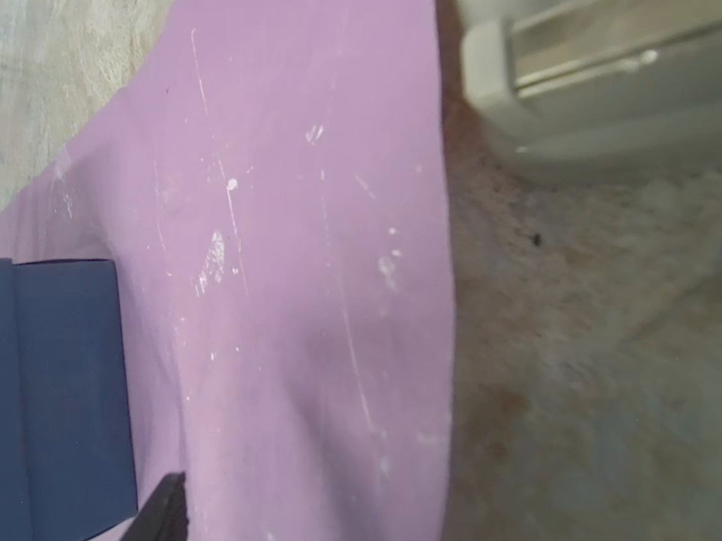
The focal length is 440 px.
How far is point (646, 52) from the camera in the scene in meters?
0.053

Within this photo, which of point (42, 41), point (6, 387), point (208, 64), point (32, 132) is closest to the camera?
point (208, 64)

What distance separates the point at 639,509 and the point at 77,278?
0.712 ft

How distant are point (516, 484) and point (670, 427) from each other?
0.032 meters

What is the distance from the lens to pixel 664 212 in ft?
0.293

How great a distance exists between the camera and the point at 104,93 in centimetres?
21.6

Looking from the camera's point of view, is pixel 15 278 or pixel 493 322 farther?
pixel 15 278

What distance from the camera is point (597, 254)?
0.313 ft

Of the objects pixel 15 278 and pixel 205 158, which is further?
pixel 15 278

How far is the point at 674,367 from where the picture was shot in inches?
3.56

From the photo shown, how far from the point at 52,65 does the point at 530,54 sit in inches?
12.77

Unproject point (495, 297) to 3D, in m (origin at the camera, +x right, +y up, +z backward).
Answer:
(0.029, -0.006, -0.107)

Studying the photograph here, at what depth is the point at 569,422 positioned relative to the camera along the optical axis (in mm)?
101

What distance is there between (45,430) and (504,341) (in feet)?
0.650

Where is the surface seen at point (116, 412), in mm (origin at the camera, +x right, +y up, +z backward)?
(-124, -67, -204)

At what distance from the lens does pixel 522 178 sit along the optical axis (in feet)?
0.331

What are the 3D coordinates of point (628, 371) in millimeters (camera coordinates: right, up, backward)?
(48, -17, -94)

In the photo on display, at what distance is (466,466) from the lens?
11.3 cm

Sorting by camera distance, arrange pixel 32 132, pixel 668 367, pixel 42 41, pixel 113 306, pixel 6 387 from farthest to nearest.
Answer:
1. pixel 32 132
2. pixel 42 41
3. pixel 113 306
4. pixel 6 387
5. pixel 668 367

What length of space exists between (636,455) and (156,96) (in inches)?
7.44

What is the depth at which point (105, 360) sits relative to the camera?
0.661 ft

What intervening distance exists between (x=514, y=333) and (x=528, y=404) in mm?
14

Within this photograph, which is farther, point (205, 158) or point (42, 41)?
point (42, 41)
